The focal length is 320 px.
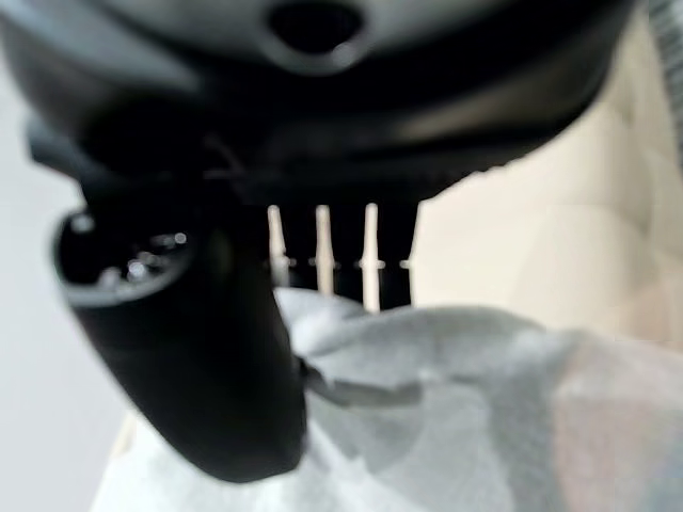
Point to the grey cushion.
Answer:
(459, 417)

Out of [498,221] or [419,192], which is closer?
[419,192]

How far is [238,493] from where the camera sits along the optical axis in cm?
12.7

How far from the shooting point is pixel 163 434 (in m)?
0.065

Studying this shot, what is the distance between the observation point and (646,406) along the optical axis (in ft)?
0.362

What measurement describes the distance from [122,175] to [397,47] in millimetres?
45

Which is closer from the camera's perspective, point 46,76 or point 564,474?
point 46,76

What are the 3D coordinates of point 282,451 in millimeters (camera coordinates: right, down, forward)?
(-14, 46, 80)

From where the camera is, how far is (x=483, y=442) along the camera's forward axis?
105 mm

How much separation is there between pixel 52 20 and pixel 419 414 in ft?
0.406

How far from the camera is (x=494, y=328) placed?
0.383 ft

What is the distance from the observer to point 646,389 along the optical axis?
11.4 cm

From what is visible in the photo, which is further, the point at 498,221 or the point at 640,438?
the point at 498,221

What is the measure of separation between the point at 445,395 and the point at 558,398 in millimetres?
39

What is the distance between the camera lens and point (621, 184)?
1.119ft

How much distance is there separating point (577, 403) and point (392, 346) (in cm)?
6.6

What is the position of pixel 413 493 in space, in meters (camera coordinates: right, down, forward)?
(0.025, 0.076, 0.108)

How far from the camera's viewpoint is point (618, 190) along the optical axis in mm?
338
